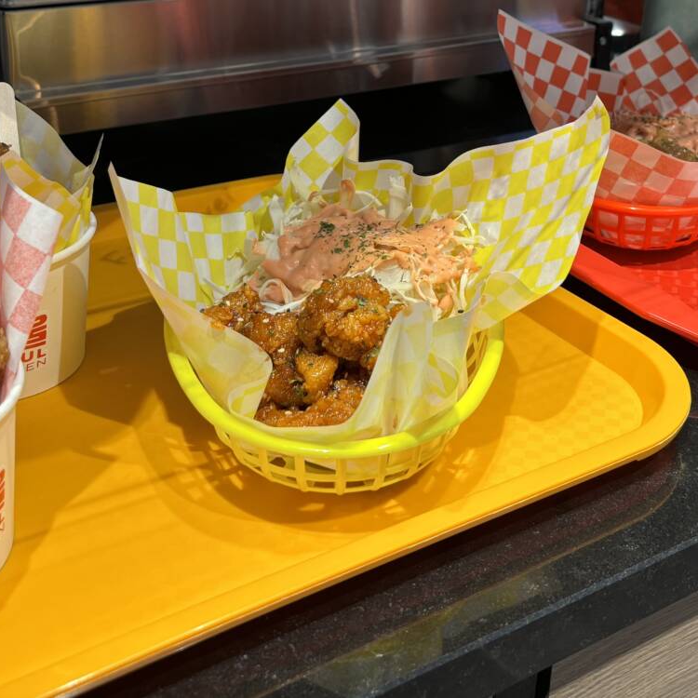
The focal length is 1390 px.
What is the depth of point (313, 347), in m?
0.83
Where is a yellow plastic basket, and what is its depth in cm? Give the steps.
Pixel: (343, 454)
Opposite edges: (221, 440), (475, 409)
Apparent size = √((475 − 221)² + (440 − 409)²) = 256 px
Real size ≈ 14.3 cm
Distance = focal length × real size ÷ apparent size = 1390 × 14.3 ÷ 256 = 77.6 cm
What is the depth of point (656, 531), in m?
0.79
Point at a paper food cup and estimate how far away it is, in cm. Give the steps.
Pixel: (60, 319)
Opposite edges: (39, 392), (91, 213)
Apparent size = √((91 − 39)² + (392 − 213)²) = 186 px
Real size ≈ 11.8 cm
Distance = focal length × real size ÷ apparent size = 1390 × 11.8 ÷ 186 = 88.2 cm
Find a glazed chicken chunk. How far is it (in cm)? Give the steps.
Pixel: (346, 316)
Opposite edges: (300, 334), (390, 301)
Apparent size = √((390 − 300)² + (334 − 301)²) = 96 px
Real size ≈ 5.6 cm
Distance = focal length × real size ÷ apparent size = 1390 × 5.6 ÷ 96 = 81.1 cm
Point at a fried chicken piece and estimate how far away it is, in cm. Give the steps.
Pixel: (319, 409)
Opposite edges: (259, 421), (364, 393)
Apparent size = √((364 − 259)² + (421 − 393)²) = 109 px
Real size ≈ 6.3 cm
Distance = focal length × real size ÷ apparent size = 1390 × 6.3 ÷ 109 = 80.3 cm
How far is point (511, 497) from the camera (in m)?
0.78
